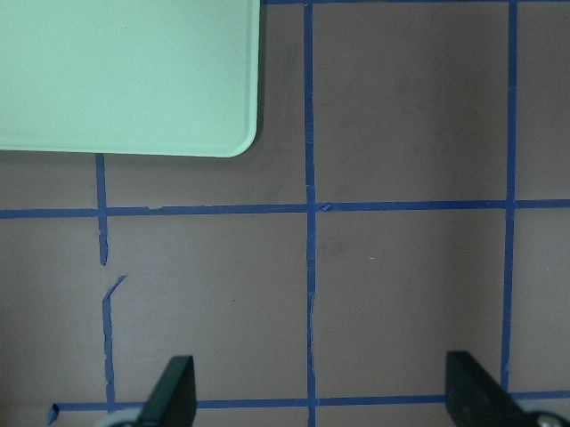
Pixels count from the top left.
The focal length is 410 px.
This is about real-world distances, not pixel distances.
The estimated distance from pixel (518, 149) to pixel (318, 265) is 27.4 cm.
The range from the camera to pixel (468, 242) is 49.7 cm.
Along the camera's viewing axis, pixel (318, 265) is 49.6 cm out.
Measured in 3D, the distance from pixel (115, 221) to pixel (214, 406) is 25.7 cm.
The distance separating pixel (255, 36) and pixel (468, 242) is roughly 34.6 cm.
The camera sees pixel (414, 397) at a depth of 51.5 cm.
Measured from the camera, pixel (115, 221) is 48.6 cm away.
